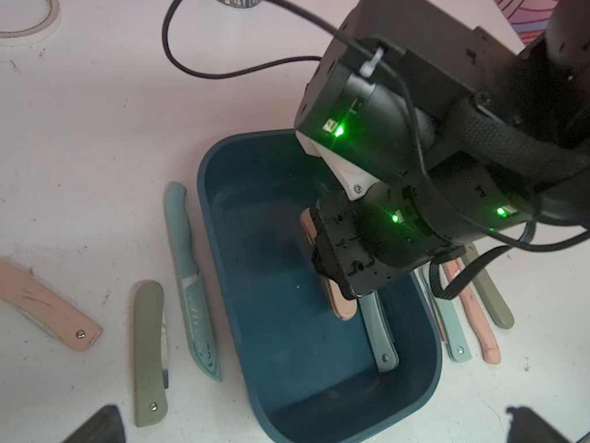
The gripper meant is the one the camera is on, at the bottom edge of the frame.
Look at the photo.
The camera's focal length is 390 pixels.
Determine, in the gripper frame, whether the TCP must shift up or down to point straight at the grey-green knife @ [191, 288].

down

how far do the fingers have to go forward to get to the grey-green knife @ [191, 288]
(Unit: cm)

19.8 cm

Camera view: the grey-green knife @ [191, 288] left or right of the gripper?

left

